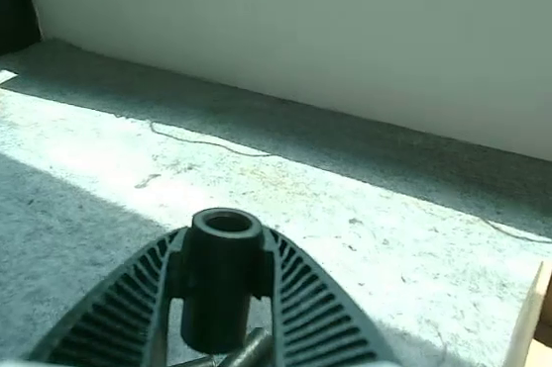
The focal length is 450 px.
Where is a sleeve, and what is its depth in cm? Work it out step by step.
Location: (220, 277)
Edges: (218, 353), (231, 209)
Apparent size = √((231 - 218)² + (353 - 209)²) = 145 px
Physical size ≈ 3.9 cm
Distance = focal length × physical size / apparent size = 450 × 3.9 / 145 = 12.1 cm
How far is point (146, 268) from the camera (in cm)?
10.5
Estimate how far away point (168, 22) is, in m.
0.59
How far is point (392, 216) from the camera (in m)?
0.36
